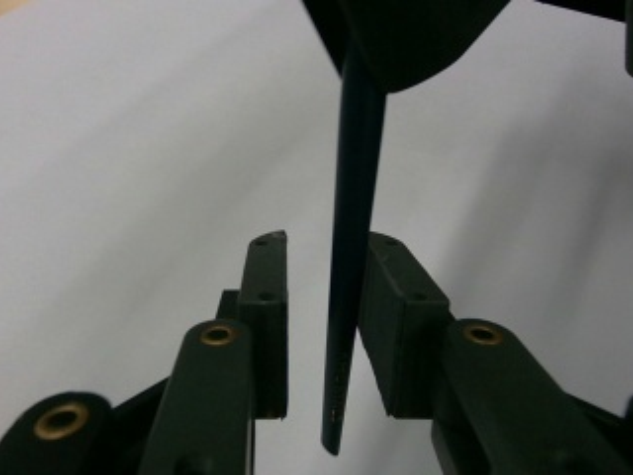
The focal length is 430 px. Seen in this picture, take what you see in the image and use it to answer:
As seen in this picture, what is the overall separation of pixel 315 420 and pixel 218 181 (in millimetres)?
147

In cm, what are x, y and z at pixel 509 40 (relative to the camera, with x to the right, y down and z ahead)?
(16.4, -16.8, 37.6)

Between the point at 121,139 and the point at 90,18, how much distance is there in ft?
0.52

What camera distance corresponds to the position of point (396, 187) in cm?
26.8

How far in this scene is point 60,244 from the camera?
223 mm

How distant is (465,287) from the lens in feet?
0.76

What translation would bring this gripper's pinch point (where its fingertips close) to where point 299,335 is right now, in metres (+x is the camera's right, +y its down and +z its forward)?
(-0.011, 0.040, 0.093)

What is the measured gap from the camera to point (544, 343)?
0.22 m

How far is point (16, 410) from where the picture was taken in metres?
0.17

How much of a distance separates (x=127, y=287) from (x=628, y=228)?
28.7 centimetres

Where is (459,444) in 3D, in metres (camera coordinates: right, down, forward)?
(0.022, 0.031, 0.066)

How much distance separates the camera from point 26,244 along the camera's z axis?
22.1 centimetres

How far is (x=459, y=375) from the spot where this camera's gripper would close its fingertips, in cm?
5.4

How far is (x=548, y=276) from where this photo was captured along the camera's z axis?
240mm

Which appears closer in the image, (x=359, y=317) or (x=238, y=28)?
(x=359, y=317)

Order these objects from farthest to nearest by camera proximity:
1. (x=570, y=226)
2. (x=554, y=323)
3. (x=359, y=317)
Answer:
(x=570, y=226), (x=554, y=323), (x=359, y=317)

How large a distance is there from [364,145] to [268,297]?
0.03 m

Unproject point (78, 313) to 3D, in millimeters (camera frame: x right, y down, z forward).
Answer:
(-116, 37, 202)

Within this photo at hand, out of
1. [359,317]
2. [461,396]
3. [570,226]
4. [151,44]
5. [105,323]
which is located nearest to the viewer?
[461,396]

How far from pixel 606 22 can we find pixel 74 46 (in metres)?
0.46

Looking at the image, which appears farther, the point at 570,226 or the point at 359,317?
the point at 570,226

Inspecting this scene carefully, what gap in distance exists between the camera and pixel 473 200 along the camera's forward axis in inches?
10.49

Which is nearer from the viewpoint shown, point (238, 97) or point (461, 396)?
point (461, 396)

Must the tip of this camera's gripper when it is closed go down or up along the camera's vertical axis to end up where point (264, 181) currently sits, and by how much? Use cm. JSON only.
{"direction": "up", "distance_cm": 4.2}

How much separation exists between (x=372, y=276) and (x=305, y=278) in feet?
0.45

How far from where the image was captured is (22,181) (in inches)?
9.63

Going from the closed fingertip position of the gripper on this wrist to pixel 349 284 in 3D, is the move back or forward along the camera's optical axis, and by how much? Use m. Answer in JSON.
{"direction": "back", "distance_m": 0.025}
